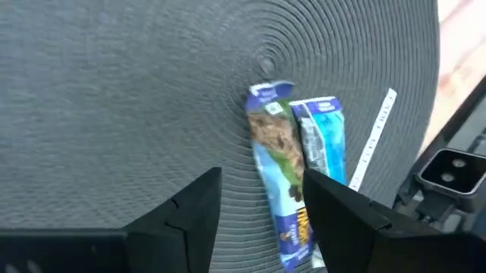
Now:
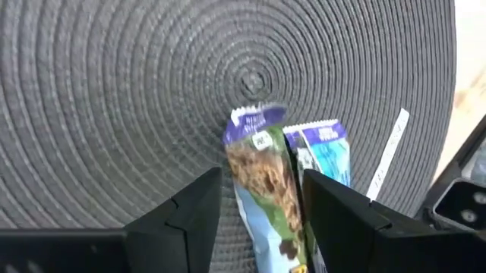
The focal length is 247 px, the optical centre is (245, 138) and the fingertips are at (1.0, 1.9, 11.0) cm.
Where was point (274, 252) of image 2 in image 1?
[284, 194]
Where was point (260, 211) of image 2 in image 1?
[273, 161]
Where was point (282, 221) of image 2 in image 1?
[290, 170]
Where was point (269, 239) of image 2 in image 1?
[280, 184]
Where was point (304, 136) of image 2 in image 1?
[307, 108]
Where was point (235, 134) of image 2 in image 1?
[254, 104]
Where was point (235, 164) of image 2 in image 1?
[254, 125]
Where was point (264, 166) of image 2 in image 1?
[276, 127]
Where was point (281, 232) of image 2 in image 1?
[289, 179]
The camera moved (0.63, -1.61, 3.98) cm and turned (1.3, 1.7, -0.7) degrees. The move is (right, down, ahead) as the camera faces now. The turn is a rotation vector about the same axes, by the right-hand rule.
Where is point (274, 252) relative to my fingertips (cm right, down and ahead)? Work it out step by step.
Same point in image 1: (284, 194)
Lens distortion: small
With the camera's turn undone = (284, 194) rotated by (-1.3, -1.7, 0.7) degrees = (276, 200)
Disparity in y = 200 - 252 = -52 px
Pixels from centre = 200 - 138 = 62 px
Depth = (focal length · move down - pixels from centre · move ahead) / disparity = (247 · (-1.61) - 62 · 3.98) / (-52) = (-397.67 - 246.76) / (-52) = -644.43 / (-52) = 12.4 cm
Right of the camera = (x - centre x) · depth / focal length = (274 - 245) · 12.4 / 247 = 1.5 cm
Down from the camera = (y - centre y) · depth / focal length = (252 - 138) · 12.4 / 247 = 5.7 cm
Offset = (right, down, depth) - fingertips = (1.5, 5.7, 12.4) - (1.0, 1.9, 11.0) = (0.5, 3.8, 1.4) cm
Would the fingertips close on that exact spot? no
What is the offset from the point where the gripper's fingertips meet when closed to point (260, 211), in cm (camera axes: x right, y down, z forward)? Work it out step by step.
Same point in image 1: (273, 161)
Lens distortion: small
With the camera's turn undone = (273, 161) rotated by (-1.3, -1.7, 0.7) degrees = (265, 167)
Disparity in y = 167 - 211 = -44 px
Pixels from centre = 167 - 138 = 29 px
Depth = (focal length · move down - pixels from centre · move ahead) / disparity = (247 · (-1.61) - 29 · 3.98) / (-44) = (-397.67 - 115.42) / (-44) = -513.09 / (-44) = 11.7 cm
Right of the camera = (x - centre x) · depth / focal length = (260 - 245) · 11.7 / 247 = 0.7 cm
Down from the camera = (y - centre y) · depth / focal length = (211 - 138) · 11.7 / 247 = 3.5 cm
Offset = (right, down, depth) - fingertips = (0.7, 3.5, 11.7) - (1.0, 1.9, 11.0) = (-0.3, 1.6, 0.7) cm
Would the fingertips close on that exact spot? maybe
